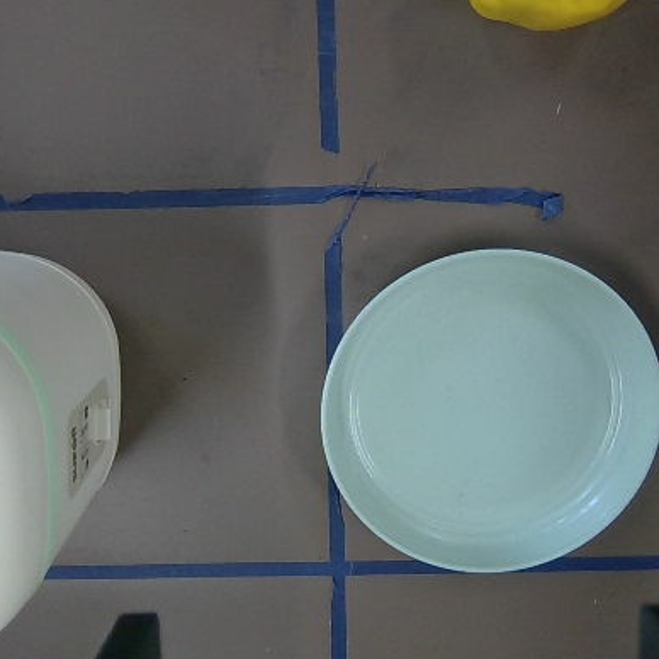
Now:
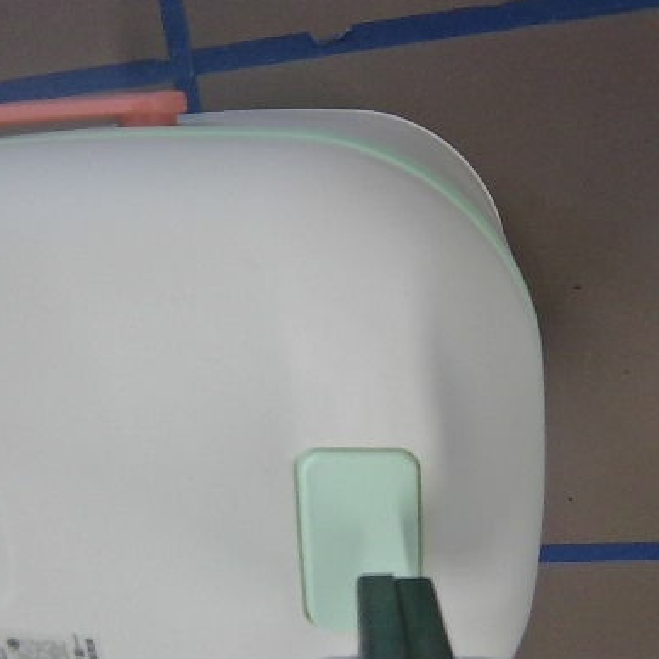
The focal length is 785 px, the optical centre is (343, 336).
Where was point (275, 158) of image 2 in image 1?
out of view
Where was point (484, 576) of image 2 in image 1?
out of view
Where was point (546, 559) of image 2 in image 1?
[169, 575]
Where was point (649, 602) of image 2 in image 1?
[242, 608]
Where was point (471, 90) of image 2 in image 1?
[111, 244]
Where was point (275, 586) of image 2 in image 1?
out of view
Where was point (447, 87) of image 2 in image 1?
[95, 240]
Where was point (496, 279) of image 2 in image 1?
[6, 375]
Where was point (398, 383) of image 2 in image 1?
out of view
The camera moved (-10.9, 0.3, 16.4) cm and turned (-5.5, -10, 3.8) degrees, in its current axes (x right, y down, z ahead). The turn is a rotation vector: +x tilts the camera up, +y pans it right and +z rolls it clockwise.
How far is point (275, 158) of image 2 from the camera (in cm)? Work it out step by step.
Same point in image 1: out of view, so can't triangulate
Depth by eye: about 16.0 cm
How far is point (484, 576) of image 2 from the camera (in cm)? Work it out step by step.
Same point in image 1: out of view, so can't triangulate
Depth by eye: about 17.3 cm
